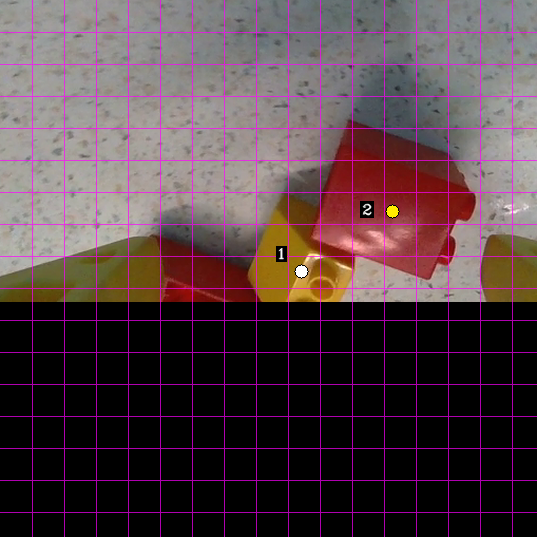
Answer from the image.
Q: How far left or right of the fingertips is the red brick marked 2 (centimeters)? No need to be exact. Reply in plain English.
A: 2 centimeters to the right to line up with the red brick marked 2.
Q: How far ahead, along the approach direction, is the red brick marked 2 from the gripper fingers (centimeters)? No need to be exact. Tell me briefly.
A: Close to 3 centimeters.
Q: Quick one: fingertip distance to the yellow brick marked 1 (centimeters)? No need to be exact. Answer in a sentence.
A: The yellow brick marked 1 is 4 centimeters away.
